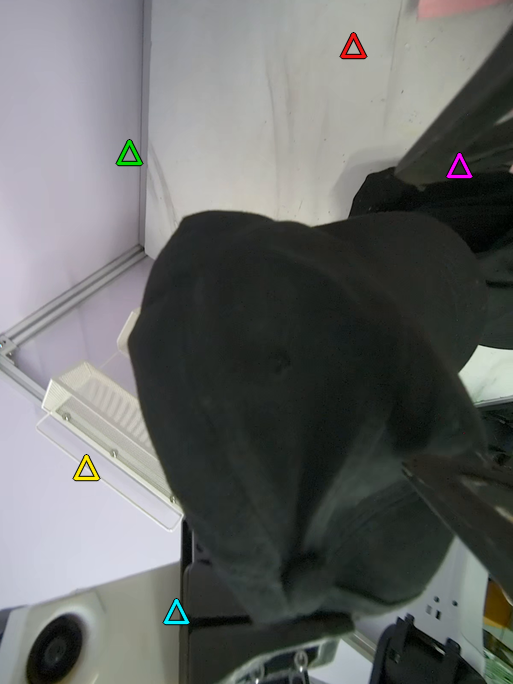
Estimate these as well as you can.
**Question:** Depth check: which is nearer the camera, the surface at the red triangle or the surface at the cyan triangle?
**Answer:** The surface at the cyan triangle.

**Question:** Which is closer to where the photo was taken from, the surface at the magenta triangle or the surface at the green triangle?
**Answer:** The surface at the magenta triangle.

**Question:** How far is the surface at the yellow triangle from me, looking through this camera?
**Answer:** 57.0 cm.

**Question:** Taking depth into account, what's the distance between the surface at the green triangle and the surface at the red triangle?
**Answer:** 39.1 cm.

